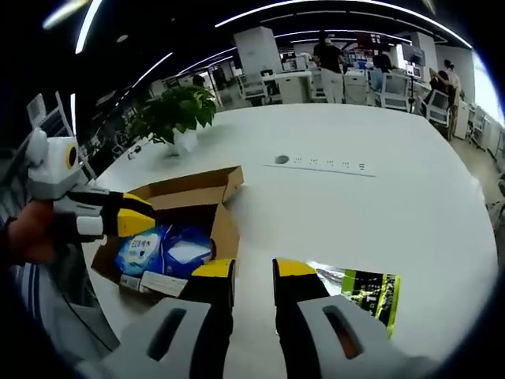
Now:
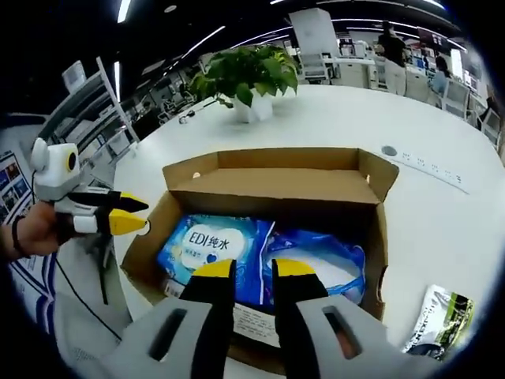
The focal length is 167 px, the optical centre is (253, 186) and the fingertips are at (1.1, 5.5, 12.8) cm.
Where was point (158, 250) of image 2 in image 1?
[115, 255]
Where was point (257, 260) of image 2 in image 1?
[160, 248]
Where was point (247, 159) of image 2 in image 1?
[166, 187]
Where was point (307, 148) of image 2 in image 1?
[200, 173]
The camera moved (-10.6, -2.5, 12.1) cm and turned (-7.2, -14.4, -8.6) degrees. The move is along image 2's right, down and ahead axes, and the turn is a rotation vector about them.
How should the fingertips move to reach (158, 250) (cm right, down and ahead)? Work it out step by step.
Same point in image 1: (115, 255)
Lens distortion: too large to triangulate
Estimated depth ≈ 21.8 cm
Right of the camera ≈ -15.0 cm
Down from the camera ≈ 10.1 cm
From the fingertips = (right, down, depth) − fingertips = (-15.0, 10.1, 21.8) − (1.1, 5.5, 12.8) = (-16.1, 4.6, 9.0) cm
Would the fingertips close on that exact spot? no
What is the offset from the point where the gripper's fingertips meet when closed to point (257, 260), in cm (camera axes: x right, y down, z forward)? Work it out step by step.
Same point in image 1: (160, 248)
Lens distortion: too large to triangulate
Estimated depth ≈ 16.1 cm
Right of the camera ≈ 0.4 cm
Down from the camera ≈ 7.6 cm
From the fingertips = (right, down, depth) − fingertips = (0.4, 7.6, 16.1) − (1.1, 5.5, 12.8) = (-0.7, 2.1, 3.3) cm
Would the fingertips close on that exact spot? no
